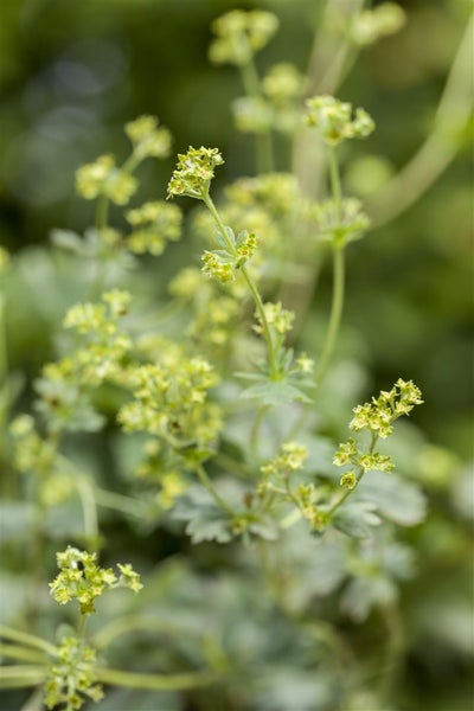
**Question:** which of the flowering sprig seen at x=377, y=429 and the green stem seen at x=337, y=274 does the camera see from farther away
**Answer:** the green stem

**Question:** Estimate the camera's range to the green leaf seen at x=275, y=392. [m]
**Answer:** approximately 0.438 m

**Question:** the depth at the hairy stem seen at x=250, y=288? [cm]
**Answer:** approximately 41.7 cm

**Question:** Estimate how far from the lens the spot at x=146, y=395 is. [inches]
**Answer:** approximately 17.7 in

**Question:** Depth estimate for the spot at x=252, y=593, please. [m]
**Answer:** approximately 0.601 m

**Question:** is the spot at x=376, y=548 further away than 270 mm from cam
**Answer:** yes

